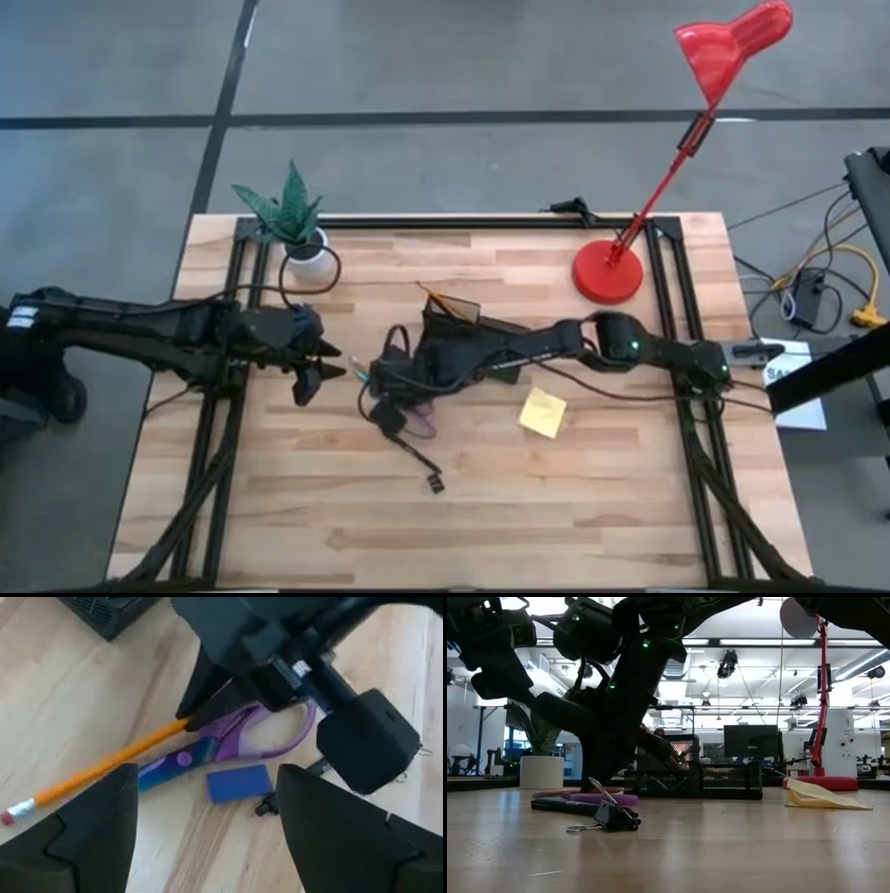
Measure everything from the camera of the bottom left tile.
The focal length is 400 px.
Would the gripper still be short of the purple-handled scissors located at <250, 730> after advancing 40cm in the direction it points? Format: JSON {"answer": false}
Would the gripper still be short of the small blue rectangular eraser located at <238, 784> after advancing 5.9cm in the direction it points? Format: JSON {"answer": true}
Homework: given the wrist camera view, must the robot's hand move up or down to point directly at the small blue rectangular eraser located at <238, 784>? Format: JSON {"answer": "down"}
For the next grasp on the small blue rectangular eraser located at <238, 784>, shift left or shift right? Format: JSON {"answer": "right"}
